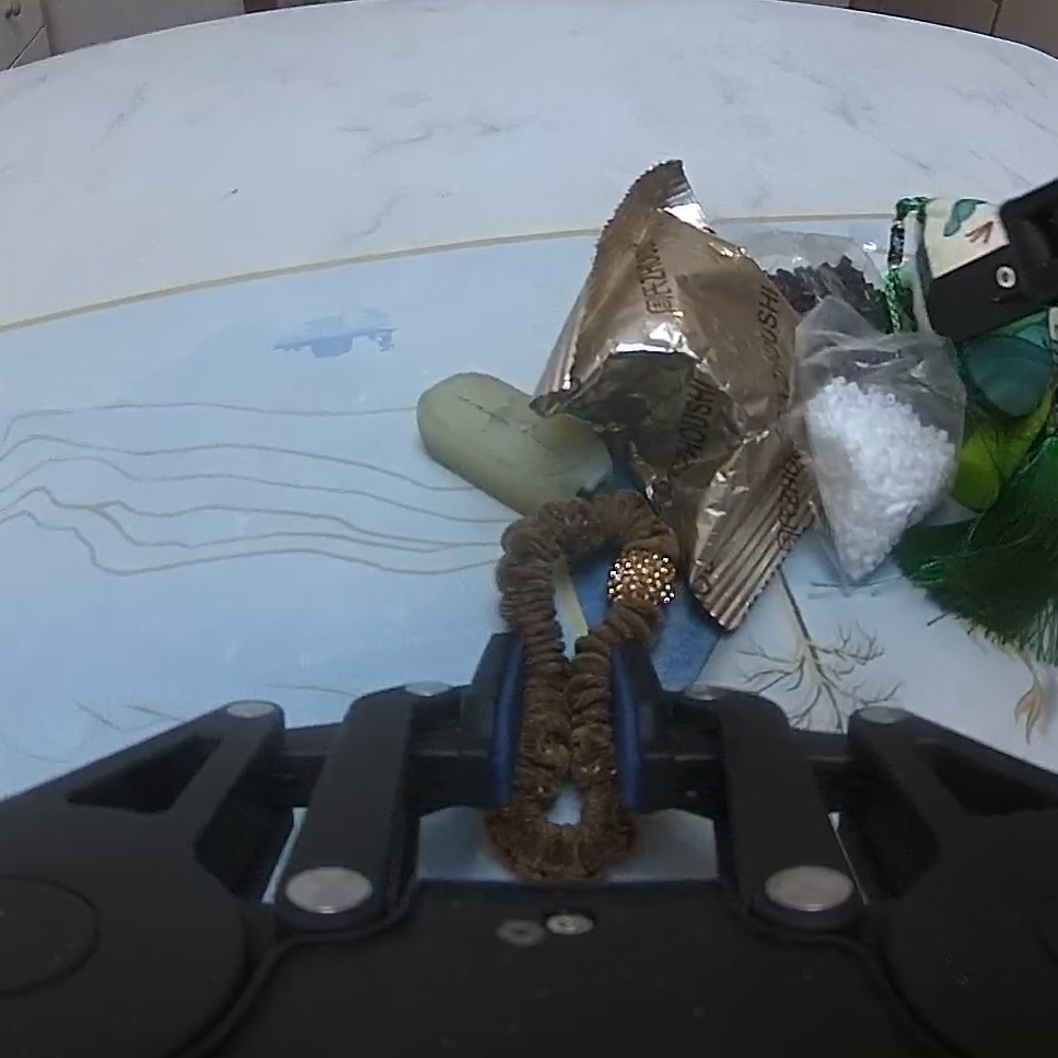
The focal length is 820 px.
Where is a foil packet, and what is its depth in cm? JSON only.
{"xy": [677, 344], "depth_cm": 16.9}
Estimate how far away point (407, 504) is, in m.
0.20
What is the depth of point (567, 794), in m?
0.14
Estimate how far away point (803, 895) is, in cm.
5.8
